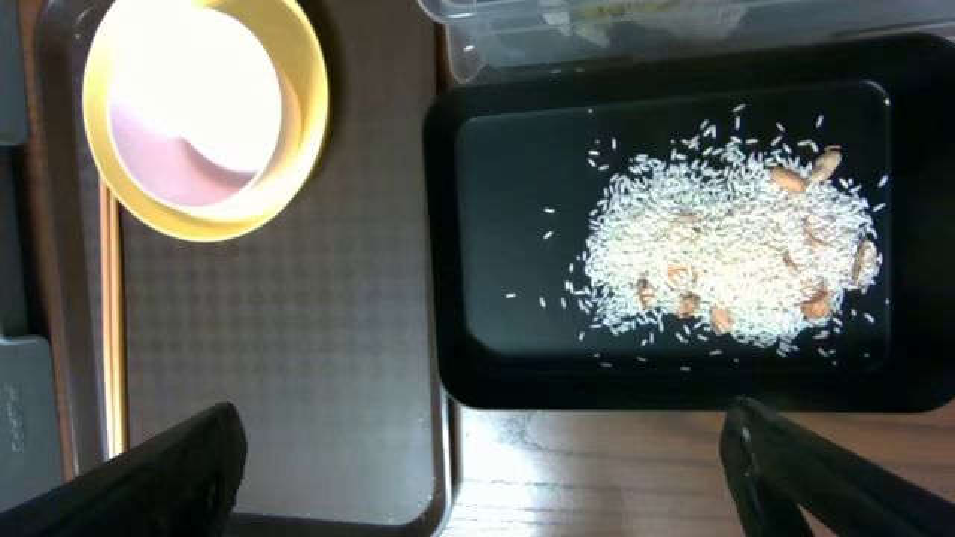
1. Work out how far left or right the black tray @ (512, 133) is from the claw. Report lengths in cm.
Right: 2.3 centimetres
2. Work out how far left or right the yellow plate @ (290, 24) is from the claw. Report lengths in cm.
Left: 12.0 centimetres
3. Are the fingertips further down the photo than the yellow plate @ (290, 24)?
Yes
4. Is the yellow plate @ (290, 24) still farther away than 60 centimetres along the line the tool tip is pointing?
No
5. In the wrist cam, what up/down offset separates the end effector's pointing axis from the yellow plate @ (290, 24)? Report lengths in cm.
Up: 8.4 centimetres
